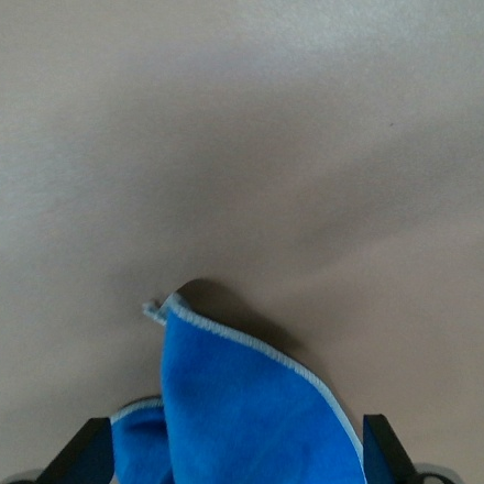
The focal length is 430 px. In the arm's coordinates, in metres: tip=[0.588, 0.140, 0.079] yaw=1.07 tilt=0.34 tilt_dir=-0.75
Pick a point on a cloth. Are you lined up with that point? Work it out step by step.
Cloth: pixel (246, 439)
Spot straight below the gripper: (260, 304)
Error right in the picture ≈ -0.005 m
Error up in the picture ≈ -0.058 m
Picture right, in the arm's axes = (cos(yaw), sin(yaw)) = (cos(1.07), sin(1.07)) = (0.480, 0.877)
Picture up, in the arm's axes = (-sin(yaw), cos(yaw)) = (-0.877, 0.480)
Move = error right × picture right + error up × picture up = -0.005 × (0.480, 0.877) + (-0.058) × (-0.877, 0.480) = (0.048, -0.032) m
Target = tip + move = (0.588, 0.140) + (0.048, -0.032) = (0.636, 0.108) m
Length of the move = √(0.048² + (-0.032)²) = 0.058 m
Lined up (within 0.02 m)? 0.058 ≥ 0.02, so no
